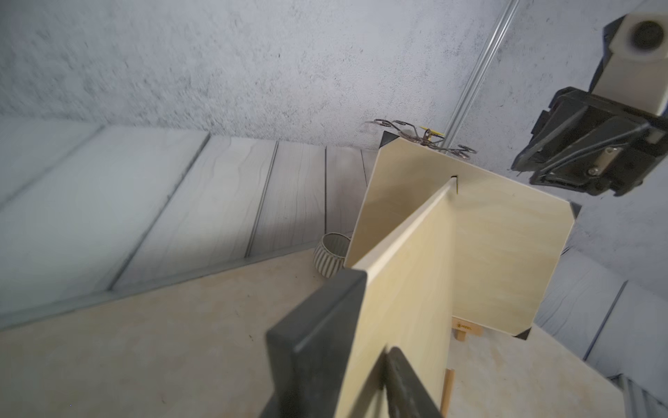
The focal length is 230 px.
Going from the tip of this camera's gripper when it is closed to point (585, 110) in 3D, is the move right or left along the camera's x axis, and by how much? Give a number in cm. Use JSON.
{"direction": "right", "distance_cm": 21.2}

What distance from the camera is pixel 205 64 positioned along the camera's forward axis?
0.32 m

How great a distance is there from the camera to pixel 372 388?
0.08 metres

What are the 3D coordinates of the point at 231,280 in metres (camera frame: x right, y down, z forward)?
(-0.219, 0.110, 0.461)

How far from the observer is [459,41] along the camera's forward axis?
65.1 centimetres

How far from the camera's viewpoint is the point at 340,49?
0.45m

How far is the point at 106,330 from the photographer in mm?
333

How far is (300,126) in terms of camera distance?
0.48 metres

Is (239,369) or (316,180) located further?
(316,180)

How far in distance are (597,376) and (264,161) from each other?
2.929ft

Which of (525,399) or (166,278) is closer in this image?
(166,278)

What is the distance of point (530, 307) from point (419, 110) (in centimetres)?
54.9

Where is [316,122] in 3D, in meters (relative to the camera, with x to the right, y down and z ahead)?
(-0.054, -0.197, 0.496)

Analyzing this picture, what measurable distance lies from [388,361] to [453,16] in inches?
30.66

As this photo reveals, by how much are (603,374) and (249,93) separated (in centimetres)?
104.6

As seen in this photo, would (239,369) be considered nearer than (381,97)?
Yes

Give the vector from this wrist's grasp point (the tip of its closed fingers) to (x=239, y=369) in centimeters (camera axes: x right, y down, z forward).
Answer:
(-15.3, 15.6, 25.1)

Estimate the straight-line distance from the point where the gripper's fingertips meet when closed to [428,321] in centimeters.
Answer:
10.6

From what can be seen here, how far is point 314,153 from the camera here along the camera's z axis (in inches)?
20.81

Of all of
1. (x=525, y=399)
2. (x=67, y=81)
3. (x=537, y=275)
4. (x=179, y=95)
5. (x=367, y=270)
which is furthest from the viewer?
(x=525, y=399)

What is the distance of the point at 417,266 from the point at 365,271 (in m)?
0.07

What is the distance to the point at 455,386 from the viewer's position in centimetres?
42.5

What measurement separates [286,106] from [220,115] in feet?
0.39

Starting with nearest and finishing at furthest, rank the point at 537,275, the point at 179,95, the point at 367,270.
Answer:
the point at 367,270 < the point at 179,95 < the point at 537,275

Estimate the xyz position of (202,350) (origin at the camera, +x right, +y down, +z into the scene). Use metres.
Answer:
(-0.210, 0.182, 0.349)

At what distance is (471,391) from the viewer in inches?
16.77

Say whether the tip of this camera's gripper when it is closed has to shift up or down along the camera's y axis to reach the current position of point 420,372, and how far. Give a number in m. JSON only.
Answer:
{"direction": "down", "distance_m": 0.042}
